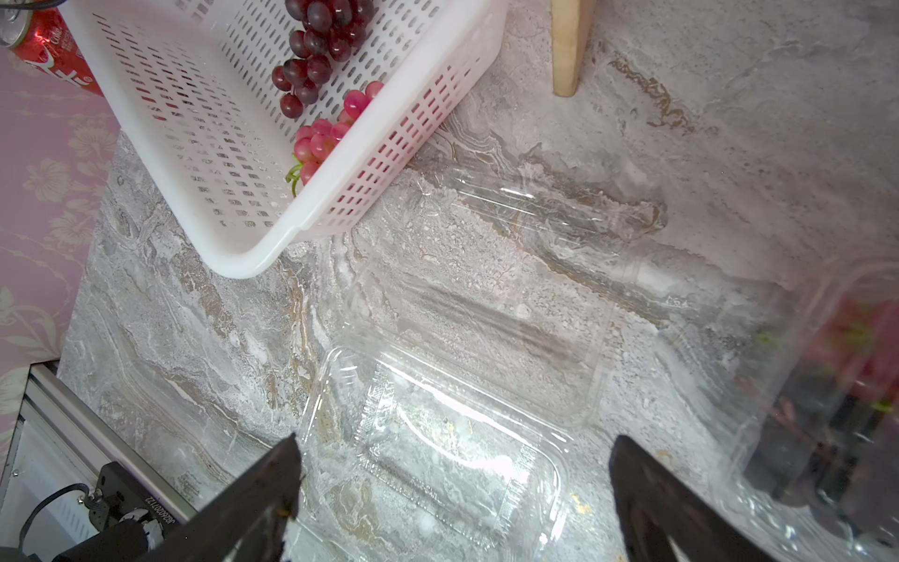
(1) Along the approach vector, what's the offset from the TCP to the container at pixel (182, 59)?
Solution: 28.7 centimetres in the pointing direction.
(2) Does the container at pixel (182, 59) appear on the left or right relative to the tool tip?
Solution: Looks like left.
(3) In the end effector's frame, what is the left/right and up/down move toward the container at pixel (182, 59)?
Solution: Move 25.6 centimetres to the left and 12.5 centimetres up.
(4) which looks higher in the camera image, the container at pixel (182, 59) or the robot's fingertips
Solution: In the camera image, the container at pixel (182, 59) appears higher than the robot's fingertips.
